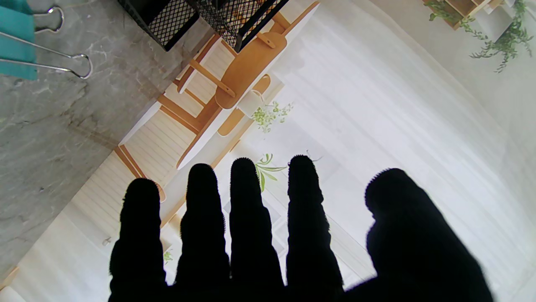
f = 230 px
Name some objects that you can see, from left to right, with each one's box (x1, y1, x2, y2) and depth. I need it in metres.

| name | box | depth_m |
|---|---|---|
| teal binder clip | [0, 0, 93, 80] | 0.138 |
| black mesh basket | [118, 0, 199, 51] | 0.234 |
| black mesh basket | [188, 0, 288, 52] | 0.202 |

